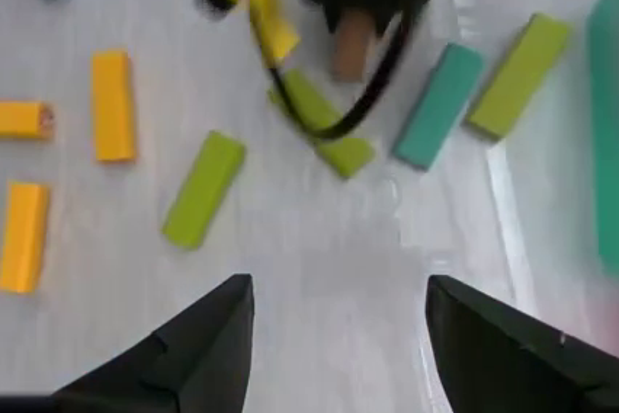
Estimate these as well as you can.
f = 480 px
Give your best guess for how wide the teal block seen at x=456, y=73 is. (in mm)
25mm
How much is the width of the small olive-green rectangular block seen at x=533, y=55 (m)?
0.025m
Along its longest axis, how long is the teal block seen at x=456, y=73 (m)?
0.075m
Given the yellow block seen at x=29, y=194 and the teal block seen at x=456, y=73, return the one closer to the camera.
the teal block
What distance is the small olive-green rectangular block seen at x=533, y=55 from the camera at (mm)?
273mm
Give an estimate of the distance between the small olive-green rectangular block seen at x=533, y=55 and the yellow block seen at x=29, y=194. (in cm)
33.5cm
